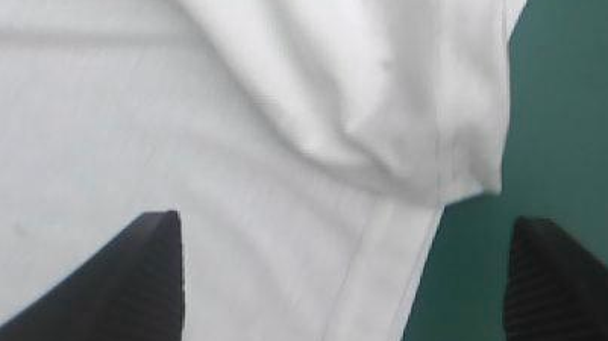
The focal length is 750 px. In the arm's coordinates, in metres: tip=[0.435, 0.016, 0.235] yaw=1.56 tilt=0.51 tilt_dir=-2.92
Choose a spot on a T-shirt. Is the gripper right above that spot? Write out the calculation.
T-shirt: at (82, 91)
Going straight down, the gripper lands at: (390, 214)
Gap right in the image ~ -0.119 m
Gap up in the image ~ 0.045 m
Image right, in the arm's axes = (cos(yaw), sin(yaw)) = (cos(1.56), sin(1.56)) = (0.011, 1.000)
Image up, in the arm's axes = (-sin(yaw), cos(yaw)) = (-1.000, 0.011)
Move = gap right * image right + gap up * image up = -0.119 * (0.011, 1.000) + 0.045 * (-1.000, 0.011) = (-0.046, -0.119) m
Target = tip + move = (0.435, 0.016) + (-0.046, -0.119) = (0.389, -0.103) m
Length of the move = sqrt((-0.046)**2 + (-0.119)**2) = 0.128 m
Lined up (within 0.02 m)? 0.128 >= 0.02, so no
